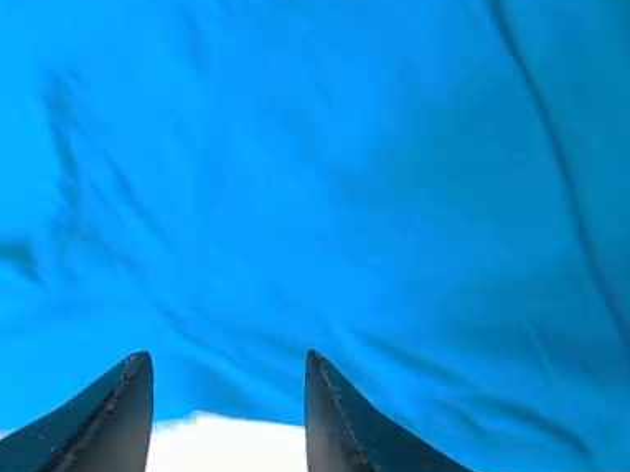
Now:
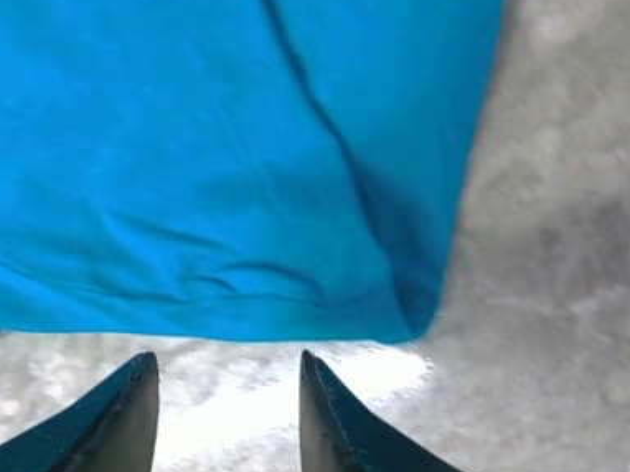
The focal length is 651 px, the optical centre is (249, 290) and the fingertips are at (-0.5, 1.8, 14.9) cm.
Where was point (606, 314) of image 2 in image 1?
out of view
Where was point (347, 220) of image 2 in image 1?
[616, 387]
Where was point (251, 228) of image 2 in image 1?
[506, 372]
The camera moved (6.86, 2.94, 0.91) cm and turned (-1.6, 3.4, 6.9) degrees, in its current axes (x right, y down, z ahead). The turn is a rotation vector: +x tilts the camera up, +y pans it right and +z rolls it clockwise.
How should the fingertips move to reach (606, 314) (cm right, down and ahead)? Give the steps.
Same point in image 1: out of view, so can't triangulate
Depth ≈ 16.6 cm
Right of the camera = (x − centre x) × depth / focal length = (606 − 249) × 16.6 / 651 = 9.1 cm
Down from the camera = (y − centre y) × depth / focal length = (314 − 290) × 16.6 / 651 = 0.6 cm
Offset = (right, down, depth) − fingertips = (9.1, 0.6, 16.6) − (-0.5, 1.8, 14.9) = (9.6, -1.2, 1.7) cm
Between the fingers? no
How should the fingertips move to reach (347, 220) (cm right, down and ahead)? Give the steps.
Same point in image 1: (616, 387)
Lens distortion: small
With the camera's turn undone = (616, 387) rotated by (1.6, -3.4, -6.9) degrees = (573, 325)
Shift in x = 573 − 347 = 226 px
Pixels from centre = 573 − 249 = 324 px
Depth = (focal length × move right − pixels from centre × move ahead) / shift = (651 × 6.86 − 324 × 0.91) / 226 = (4465.86 − 294.84) / 226 = 4171.02 / 226 = 18.5 cm
Right of the camera = (x − centre x) × depth / focal length = (347 − 249) × 18.5 / 651 = 2.8 cm
Down from the camera = (y − centre y) × depth / focal length = (220 − 290) × 18.5 / 651 = -2.0 cm
Offset = (right, down, depth) − fingertips = (2.8, -2.0, 18.5) − (-0.5, 1.8, 14.9) = (3.3, -3.8, 3.6) cm
Between the fingers? no
